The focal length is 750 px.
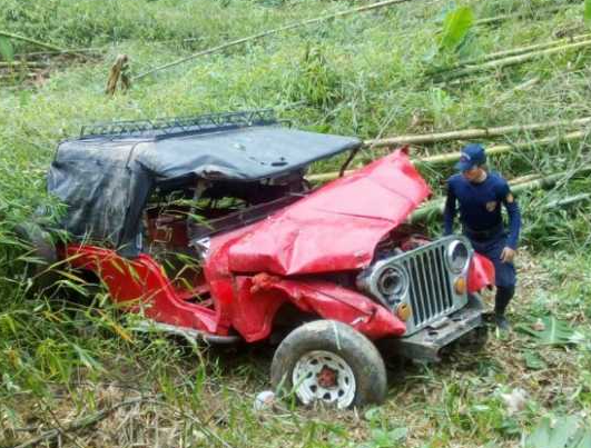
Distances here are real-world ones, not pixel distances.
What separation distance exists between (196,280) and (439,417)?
2.16 meters

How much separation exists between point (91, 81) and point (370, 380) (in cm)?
1003

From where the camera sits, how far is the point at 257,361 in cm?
530

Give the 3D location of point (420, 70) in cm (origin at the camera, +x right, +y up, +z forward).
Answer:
(154, 190, 926)

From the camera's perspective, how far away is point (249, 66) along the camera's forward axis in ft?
35.5

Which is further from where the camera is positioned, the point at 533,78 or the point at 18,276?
the point at 533,78

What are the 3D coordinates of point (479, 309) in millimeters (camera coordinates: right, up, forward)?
(1266, -591, 5167)

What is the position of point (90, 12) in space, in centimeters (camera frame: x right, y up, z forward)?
(-448, 462, 1632)

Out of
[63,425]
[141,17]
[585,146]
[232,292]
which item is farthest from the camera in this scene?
[141,17]

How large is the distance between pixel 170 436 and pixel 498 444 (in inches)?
69.5

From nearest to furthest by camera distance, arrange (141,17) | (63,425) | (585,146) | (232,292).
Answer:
(63,425) → (232,292) → (585,146) → (141,17)

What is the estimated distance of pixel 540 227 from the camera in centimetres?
726

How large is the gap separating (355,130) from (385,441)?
5.39 m

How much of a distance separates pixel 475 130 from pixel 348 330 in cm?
438

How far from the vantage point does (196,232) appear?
5122 millimetres

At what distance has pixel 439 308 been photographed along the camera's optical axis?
4.91 metres

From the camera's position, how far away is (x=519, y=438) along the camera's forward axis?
410 cm

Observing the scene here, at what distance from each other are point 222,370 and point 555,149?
4.57 metres

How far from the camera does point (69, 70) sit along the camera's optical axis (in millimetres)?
13737

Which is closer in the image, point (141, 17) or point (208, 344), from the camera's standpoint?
point (208, 344)

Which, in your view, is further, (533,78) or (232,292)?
(533,78)

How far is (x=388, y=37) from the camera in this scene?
11.2 m

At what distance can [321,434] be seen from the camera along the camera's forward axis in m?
4.12
